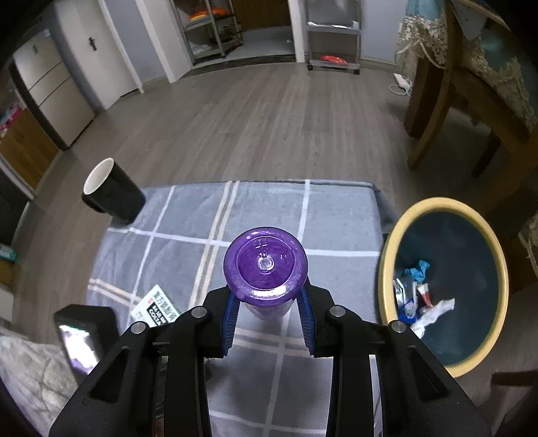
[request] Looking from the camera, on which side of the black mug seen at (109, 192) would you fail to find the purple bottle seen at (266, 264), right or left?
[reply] left
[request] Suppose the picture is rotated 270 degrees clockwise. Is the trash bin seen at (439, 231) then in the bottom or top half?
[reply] top
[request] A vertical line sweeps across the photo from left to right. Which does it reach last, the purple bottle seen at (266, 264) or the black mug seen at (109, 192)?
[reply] the purple bottle
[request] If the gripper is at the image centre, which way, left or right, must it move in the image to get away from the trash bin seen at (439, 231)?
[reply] left
